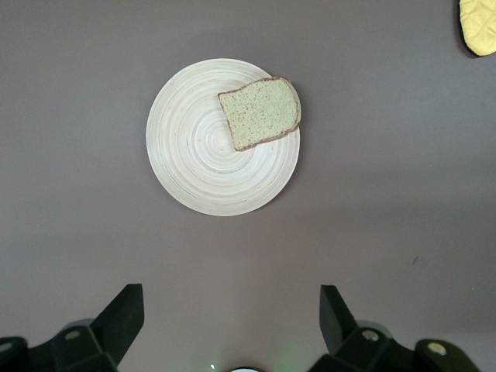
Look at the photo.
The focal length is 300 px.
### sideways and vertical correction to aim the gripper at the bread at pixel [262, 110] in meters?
Right: 0.03 meters, then up: 0.17 meters.

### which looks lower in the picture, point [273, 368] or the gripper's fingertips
Point [273, 368].

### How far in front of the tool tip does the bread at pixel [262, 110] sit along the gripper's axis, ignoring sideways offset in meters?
0.41 meters.

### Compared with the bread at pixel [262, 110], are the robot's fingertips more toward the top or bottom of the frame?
Bottom.

